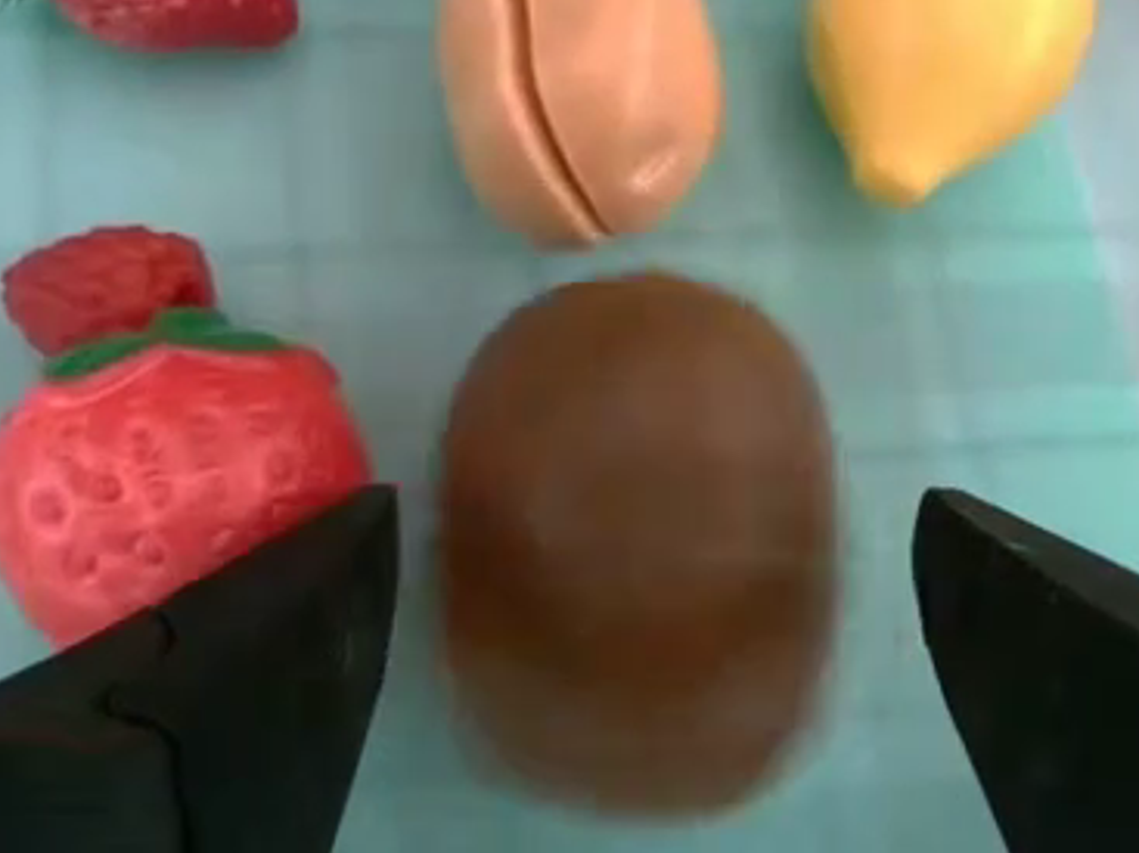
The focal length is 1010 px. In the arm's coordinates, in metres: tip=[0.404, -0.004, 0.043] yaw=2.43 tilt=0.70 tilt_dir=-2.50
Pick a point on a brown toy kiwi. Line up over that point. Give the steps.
Brown toy kiwi: pixel (640, 457)
Going straight down, the gripper lands at: (648, 530)
Gap right in the image ~ -0.002 m
Gap up in the image ~ 0.007 m
Image right, in the arm's axes = (cos(yaw), sin(yaw)) = (cos(2.43), sin(2.43)) = (-0.757, 0.653)
Image up, in the arm's axes = (-sin(yaw), cos(yaw)) = (-0.653, -0.757)
Move = gap right * image right + gap up * image up = -0.002 * (-0.757, 0.653) + 0.007 * (-0.653, -0.757) = (-0.003, -0.007) m
New position = tip + move = (0.404, -0.004) + (-0.003, -0.007) = (0.401, -0.011) m
Distance to move = sqrt((-0.003)**2 + (-0.007)**2) = 0.008 m
Lined up before the move (within 0.02 m)? 0.008 < 0.02, so yes
